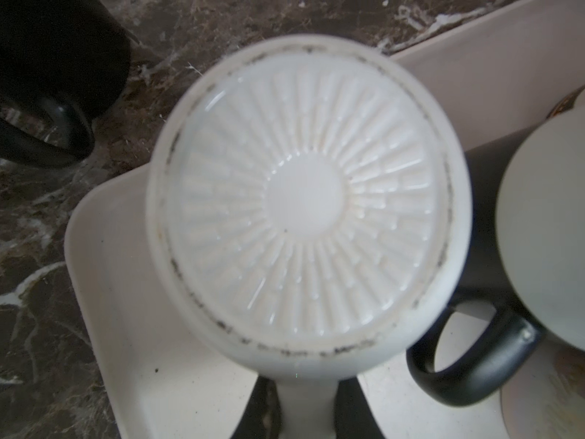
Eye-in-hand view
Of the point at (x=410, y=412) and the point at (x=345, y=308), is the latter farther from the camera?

no

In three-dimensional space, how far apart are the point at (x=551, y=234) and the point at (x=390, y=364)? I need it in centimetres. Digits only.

11.2

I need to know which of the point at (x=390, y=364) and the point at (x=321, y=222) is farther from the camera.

point at (x=390, y=364)

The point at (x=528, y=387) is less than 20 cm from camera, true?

yes

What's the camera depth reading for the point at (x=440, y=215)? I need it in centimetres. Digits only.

5.9

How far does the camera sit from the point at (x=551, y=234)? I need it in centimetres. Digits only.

5.8

